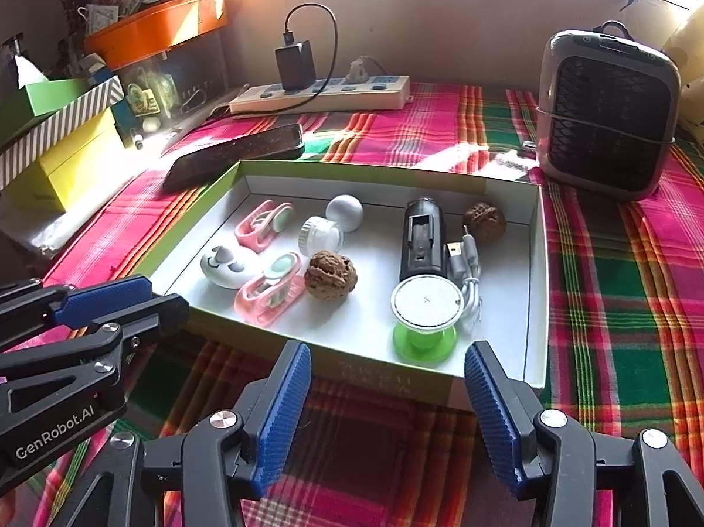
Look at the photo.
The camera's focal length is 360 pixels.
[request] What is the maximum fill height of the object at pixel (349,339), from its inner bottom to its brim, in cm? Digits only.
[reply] 3.4
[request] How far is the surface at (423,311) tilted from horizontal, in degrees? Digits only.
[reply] 3
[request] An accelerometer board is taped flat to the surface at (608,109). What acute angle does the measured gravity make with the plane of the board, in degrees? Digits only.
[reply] 6
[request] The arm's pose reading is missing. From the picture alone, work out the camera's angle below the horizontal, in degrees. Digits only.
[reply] 44
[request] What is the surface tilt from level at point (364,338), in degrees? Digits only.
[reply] 0
